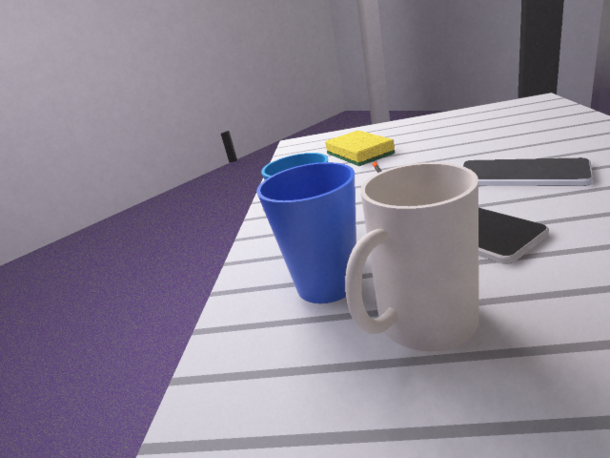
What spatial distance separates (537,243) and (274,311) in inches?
9.57

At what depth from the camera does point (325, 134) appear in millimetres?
855

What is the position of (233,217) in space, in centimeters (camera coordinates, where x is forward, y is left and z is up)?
(237.2, 41.7, 6.9)

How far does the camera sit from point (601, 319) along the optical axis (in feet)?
0.924

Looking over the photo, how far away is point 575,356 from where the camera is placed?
260 mm

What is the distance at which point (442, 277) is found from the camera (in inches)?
10.13

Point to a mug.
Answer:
(419, 256)

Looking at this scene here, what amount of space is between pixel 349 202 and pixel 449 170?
0.254 feet

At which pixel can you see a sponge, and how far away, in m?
(359,147), 0.649 m

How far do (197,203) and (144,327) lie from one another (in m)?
1.228

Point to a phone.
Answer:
(533, 172)

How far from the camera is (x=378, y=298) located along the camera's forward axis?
29.8 cm

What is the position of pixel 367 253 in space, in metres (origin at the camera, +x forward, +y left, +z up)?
(0.246, -0.038, -0.015)

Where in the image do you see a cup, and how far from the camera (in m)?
[314, 225], 0.311 m

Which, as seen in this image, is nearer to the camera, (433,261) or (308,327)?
(433,261)

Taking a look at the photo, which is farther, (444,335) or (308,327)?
(308,327)

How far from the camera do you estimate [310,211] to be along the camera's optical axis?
30.4cm

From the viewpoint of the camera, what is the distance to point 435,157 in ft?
2.006

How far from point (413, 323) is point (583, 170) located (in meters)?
0.331

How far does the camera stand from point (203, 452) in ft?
0.825

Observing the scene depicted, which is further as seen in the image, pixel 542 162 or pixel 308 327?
pixel 542 162
